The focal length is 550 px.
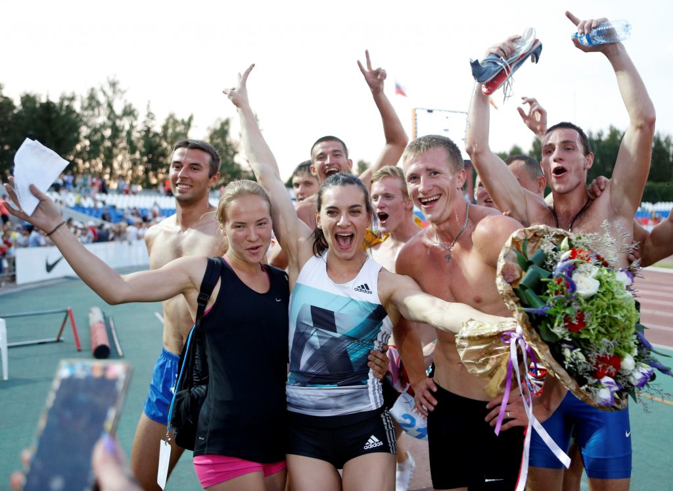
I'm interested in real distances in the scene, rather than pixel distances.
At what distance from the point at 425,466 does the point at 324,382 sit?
8.59 feet

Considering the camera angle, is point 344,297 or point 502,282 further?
point 344,297

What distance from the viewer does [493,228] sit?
2873 millimetres

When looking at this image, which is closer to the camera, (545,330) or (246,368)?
(545,330)

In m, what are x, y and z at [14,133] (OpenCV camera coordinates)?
(-28.84, -10.02, 48.81)

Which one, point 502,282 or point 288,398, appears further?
point 288,398

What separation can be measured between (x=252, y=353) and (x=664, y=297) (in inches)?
654

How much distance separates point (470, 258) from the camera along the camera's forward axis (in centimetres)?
305

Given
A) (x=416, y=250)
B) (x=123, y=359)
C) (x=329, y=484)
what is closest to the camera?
(x=329, y=484)

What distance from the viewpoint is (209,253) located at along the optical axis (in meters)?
3.99

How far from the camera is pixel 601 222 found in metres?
3.36

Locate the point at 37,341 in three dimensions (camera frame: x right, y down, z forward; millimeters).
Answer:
(-5362, 1725, 9773)

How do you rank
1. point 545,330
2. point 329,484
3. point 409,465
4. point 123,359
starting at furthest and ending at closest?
point 123,359 → point 409,465 → point 329,484 → point 545,330

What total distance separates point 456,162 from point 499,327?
1227mm

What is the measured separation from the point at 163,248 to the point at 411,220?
82.4 inches

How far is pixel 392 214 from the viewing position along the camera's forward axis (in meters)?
4.61

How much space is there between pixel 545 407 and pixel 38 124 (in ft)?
183

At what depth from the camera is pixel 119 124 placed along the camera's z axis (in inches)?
2392

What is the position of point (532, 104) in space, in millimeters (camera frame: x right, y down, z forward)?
(1821, -1313, 5082)

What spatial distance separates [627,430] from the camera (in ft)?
10.4

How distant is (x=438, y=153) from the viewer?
10.2 feet

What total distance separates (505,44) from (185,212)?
258 centimetres

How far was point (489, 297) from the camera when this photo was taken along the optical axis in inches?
117
